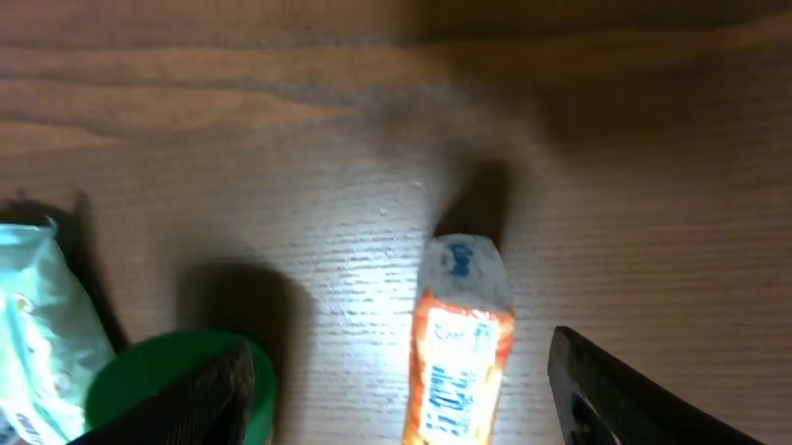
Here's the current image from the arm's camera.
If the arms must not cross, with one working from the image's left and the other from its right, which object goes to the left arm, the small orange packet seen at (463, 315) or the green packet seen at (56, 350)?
the green packet
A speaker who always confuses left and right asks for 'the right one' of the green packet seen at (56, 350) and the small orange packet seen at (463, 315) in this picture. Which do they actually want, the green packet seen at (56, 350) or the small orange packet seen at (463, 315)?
the green packet
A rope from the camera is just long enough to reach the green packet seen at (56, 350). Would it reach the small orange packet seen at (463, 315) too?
yes
